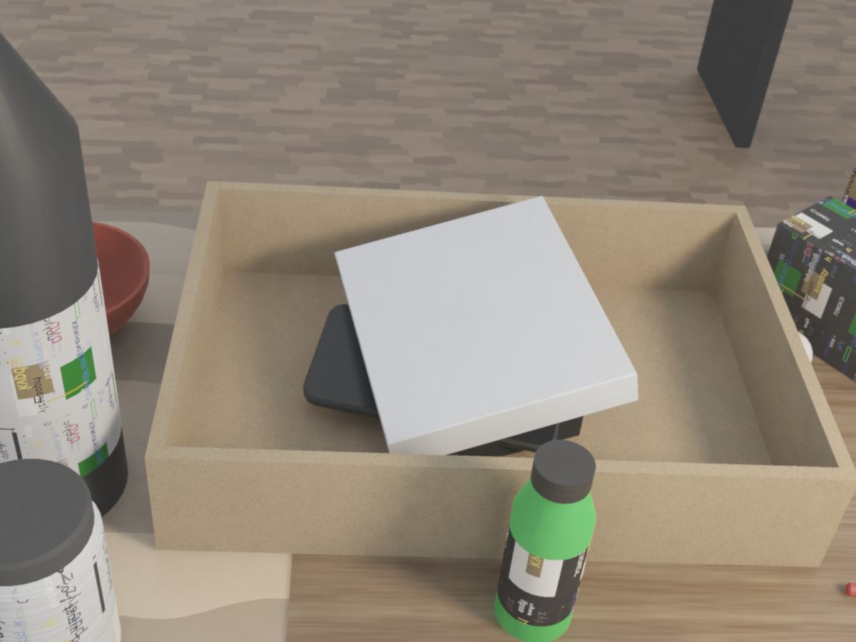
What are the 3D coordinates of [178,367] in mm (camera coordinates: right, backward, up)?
(-141, -640, -26)

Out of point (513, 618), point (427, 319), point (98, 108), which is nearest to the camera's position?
point (513, 618)

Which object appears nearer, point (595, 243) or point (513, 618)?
point (513, 618)

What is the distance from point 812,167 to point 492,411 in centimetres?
206.9

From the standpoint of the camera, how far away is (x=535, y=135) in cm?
251.3

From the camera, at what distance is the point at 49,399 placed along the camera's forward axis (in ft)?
1.887

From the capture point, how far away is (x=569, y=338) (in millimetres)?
661

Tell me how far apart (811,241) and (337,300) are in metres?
0.330

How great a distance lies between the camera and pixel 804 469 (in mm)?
614

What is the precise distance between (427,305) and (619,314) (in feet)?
0.599

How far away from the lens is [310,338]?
0.776 metres

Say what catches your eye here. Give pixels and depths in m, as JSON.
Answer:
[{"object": "box", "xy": [481, 331], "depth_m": 0.677}]

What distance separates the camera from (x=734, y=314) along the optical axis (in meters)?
0.797

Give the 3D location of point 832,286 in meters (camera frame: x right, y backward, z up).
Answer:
(0.274, -0.770, 0.023)

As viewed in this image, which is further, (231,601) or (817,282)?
(817,282)

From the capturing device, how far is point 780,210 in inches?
92.67

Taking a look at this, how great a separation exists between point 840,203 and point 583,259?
0.611 feet

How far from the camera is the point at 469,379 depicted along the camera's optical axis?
650 millimetres
